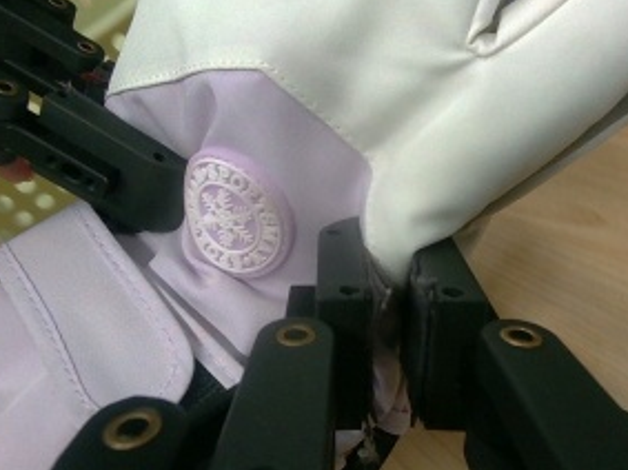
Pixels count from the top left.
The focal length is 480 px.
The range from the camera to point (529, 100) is 0.078m.
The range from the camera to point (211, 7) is 0.091m.
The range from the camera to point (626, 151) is 0.227m.
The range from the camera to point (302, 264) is 0.113m.
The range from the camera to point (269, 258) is 0.107m.
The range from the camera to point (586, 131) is 0.083m.
